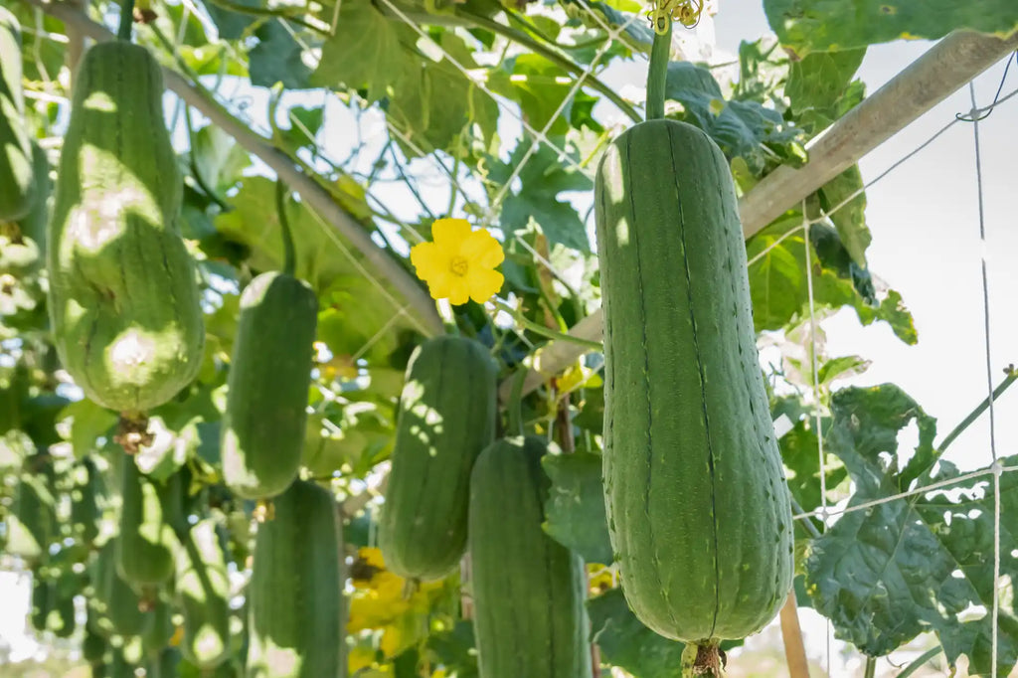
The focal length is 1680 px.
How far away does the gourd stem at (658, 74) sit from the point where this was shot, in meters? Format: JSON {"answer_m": 1.07}
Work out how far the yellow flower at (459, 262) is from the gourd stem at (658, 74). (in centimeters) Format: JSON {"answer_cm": 24}
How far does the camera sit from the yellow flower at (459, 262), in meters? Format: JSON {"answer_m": 1.24}
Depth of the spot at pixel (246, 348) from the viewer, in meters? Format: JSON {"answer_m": 1.51}
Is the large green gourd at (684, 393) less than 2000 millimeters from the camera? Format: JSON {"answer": true}
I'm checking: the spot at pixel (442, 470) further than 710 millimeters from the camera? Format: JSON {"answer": true}
